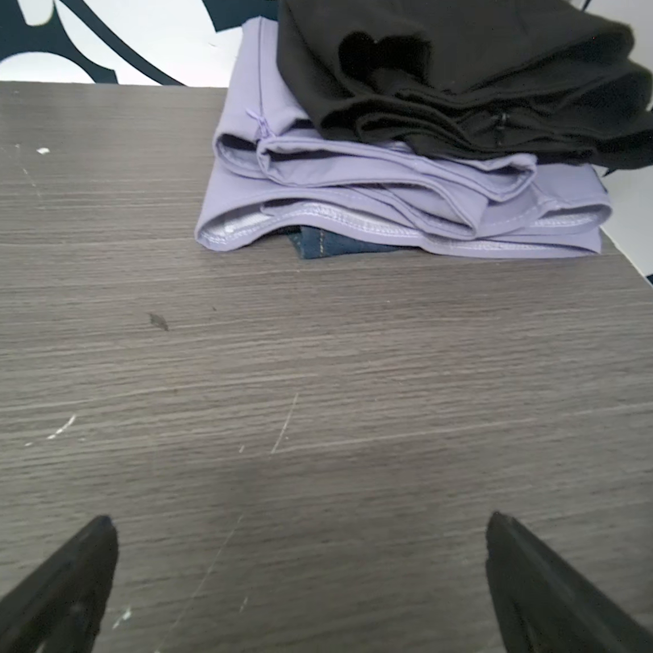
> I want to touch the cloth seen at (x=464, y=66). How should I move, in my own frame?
9 centimetres right / 11 centimetres up / 18 centimetres forward.
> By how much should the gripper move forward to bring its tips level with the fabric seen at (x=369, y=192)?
Roughly 15 centimetres.
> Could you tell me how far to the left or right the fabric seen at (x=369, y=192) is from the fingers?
4 centimetres right.
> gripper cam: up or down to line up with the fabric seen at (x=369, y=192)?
Up.
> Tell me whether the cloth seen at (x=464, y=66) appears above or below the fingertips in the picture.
Above.
